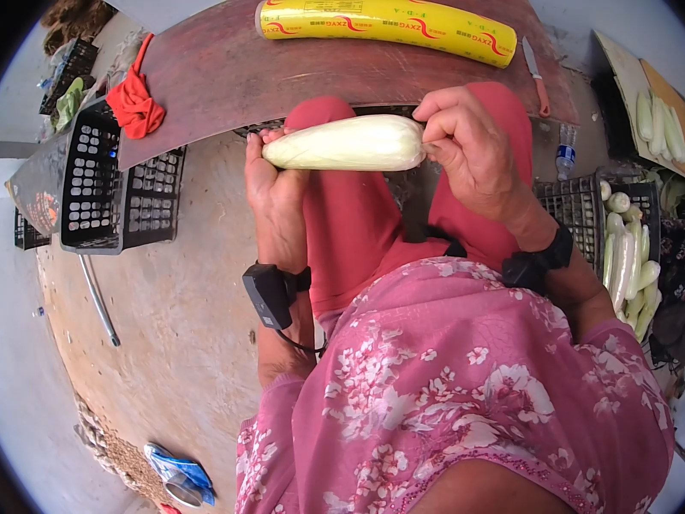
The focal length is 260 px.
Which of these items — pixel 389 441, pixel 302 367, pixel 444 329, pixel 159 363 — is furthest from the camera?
pixel 159 363

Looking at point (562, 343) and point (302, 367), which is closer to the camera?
point (562, 343)

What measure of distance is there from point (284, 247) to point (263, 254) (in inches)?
1.08

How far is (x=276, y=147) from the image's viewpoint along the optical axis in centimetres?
26.7

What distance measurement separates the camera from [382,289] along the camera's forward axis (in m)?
0.29

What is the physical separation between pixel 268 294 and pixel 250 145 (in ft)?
0.60

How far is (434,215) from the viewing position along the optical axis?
16.35 inches

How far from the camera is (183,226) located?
748mm

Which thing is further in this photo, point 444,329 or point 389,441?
point 444,329

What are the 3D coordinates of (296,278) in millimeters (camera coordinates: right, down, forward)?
(-50, 24, 284)

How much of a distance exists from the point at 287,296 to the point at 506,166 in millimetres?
235

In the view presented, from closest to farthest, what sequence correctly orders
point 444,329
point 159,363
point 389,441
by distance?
point 389,441 → point 444,329 → point 159,363

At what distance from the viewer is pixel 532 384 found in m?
0.12

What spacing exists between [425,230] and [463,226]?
0.350 feet

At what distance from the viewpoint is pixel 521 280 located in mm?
221

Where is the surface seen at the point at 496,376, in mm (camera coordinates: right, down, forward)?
(109, 86, 150)

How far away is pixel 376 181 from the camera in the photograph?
0.37m

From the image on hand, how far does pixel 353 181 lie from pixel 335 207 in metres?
0.04

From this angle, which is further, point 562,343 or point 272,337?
point 272,337

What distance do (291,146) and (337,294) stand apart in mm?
211

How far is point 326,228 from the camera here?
0.34 meters

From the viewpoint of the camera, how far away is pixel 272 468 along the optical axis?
0.16m

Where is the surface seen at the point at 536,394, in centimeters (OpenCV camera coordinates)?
(12.0, 8.6, 11.4)
